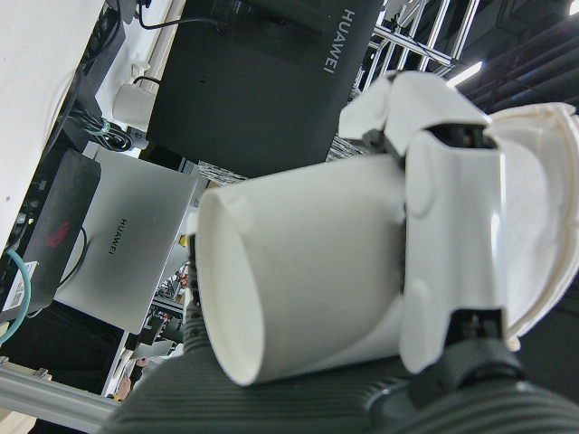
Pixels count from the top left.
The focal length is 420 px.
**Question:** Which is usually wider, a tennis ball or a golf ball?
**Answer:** A tennis ball

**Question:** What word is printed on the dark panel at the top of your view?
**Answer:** HUAWEI

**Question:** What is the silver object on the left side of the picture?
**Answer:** It is a Huawei laptop.

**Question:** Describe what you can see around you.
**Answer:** A plain white cup is close to my camera, beside white and black mechanical parts. Behind it are a dark Huawei panel, a silver Huawei laptop and a number of cables. There is metal framing in the background and a bright light on a dark ceiling.

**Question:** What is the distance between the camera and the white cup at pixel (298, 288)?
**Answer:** 0.095m

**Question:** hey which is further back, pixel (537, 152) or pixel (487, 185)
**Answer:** Pixel (537, 152)

